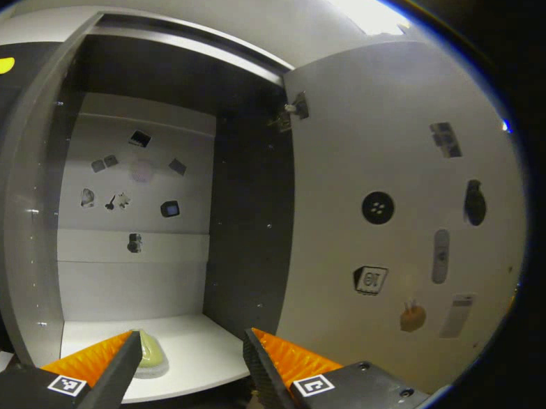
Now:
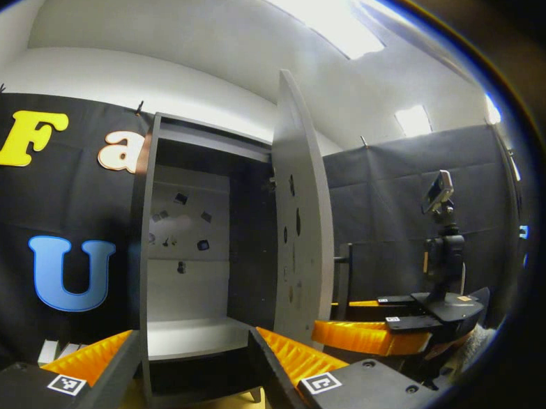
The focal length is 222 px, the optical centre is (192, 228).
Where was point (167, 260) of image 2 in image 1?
[111, 232]
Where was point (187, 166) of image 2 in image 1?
[152, 91]
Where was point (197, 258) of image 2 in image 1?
[160, 229]
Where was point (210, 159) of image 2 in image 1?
[185, 75]
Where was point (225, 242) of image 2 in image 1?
[204, 205]
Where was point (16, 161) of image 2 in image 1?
out of view
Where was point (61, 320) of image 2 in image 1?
out of view
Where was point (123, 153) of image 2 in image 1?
hidden
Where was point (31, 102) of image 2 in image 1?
out of view
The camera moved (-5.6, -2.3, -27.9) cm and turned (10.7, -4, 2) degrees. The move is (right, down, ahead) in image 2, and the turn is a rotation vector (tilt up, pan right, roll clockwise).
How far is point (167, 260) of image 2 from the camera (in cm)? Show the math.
Same point in image 1: (111, 232)
Lens distortion: too large to triangulate
Depth by eye ≈ 72.7 cm
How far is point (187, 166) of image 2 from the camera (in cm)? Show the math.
Same point in image 1: (152, 91)
Lens distortion: too large to triangulate
Depth by eye ≈ 76.6 cm
